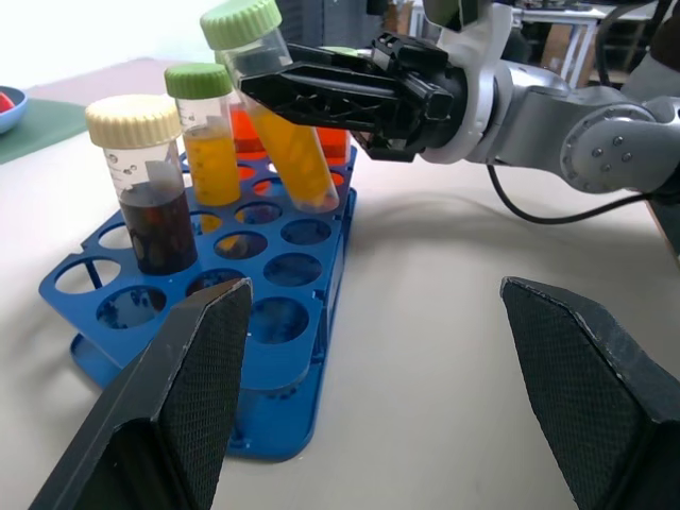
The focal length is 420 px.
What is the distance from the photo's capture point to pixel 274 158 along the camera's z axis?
0.247 metres

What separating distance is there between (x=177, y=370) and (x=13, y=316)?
0.822 feet

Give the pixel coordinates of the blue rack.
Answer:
[309, 276]

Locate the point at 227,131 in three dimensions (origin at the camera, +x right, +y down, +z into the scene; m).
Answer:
(-0.066, -0.074, 0.246)

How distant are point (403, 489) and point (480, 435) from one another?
0.149 feet

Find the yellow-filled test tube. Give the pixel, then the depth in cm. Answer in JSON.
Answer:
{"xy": [278, 118], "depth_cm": 22.5}

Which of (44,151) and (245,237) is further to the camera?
(44,151)

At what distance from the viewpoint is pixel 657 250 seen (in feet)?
1.006

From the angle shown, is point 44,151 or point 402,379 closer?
point 402,379

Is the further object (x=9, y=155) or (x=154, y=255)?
(x=9, y=155)

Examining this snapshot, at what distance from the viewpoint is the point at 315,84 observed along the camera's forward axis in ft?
0.659

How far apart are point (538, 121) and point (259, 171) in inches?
7.34

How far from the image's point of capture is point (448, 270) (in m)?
0.287

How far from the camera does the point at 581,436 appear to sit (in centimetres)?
7.0

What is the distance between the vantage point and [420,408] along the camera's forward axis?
0.201 meters

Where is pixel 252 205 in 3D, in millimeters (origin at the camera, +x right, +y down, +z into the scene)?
(-57, -33, 270)

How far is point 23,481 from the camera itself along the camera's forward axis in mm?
171

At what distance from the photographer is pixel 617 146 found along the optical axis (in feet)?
0.800
